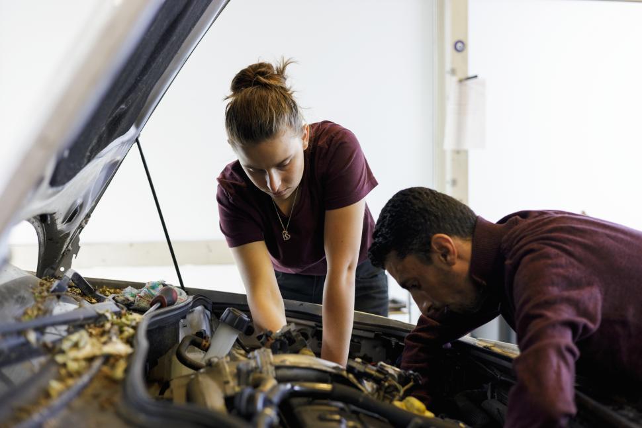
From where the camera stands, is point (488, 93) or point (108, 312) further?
point (488, 93)

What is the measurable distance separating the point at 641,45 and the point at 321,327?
11.9 ft

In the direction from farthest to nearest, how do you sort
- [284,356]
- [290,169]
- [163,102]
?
[163,102] → [290,169] → [284,356]

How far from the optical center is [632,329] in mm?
1016

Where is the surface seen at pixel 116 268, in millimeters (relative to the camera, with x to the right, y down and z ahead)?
(-1429, 383, 3701)

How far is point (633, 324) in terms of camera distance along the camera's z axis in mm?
1014

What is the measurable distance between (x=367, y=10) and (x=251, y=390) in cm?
331

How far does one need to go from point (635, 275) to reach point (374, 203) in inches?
109

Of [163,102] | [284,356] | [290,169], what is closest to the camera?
[284,356]

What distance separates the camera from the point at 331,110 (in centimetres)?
366

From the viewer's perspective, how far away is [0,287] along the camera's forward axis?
1041 millimetres

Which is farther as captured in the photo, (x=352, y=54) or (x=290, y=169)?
(x=352, y=54)

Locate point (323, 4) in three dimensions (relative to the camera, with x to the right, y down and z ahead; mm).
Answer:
(20, -1415, 3578)

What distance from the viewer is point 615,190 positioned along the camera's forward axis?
3.91 meters

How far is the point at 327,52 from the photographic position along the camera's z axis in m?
3.60

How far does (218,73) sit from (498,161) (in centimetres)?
203

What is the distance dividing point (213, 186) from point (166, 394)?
110 inches

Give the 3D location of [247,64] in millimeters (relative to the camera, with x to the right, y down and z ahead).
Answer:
(-496, -1004, 3562)

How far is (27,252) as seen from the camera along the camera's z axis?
2.85m

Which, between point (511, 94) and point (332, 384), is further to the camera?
point (511, 94)

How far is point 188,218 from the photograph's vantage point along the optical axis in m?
3.69

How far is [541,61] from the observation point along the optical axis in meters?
3.74

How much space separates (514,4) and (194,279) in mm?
2964
